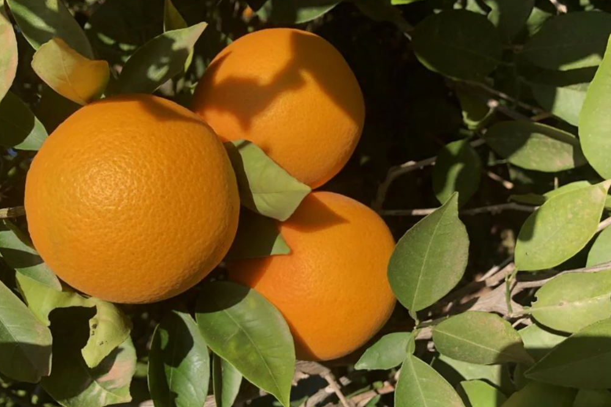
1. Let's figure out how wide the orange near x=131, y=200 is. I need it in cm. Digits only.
7.7
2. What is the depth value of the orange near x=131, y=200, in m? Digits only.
0.317
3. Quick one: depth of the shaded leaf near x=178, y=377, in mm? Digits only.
386
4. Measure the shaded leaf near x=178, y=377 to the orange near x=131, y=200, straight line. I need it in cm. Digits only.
10.3
